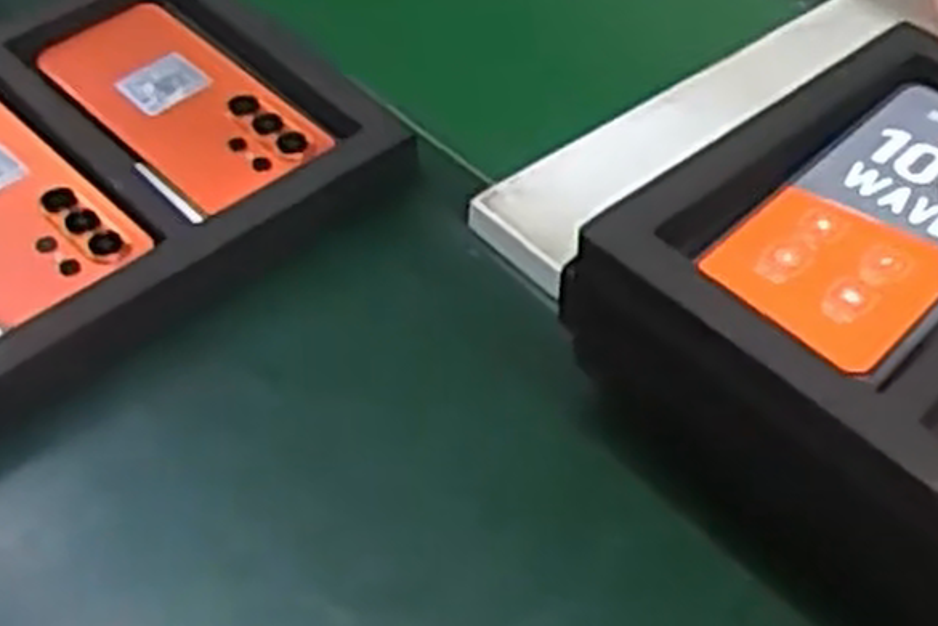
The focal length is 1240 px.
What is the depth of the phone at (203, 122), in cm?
65.2
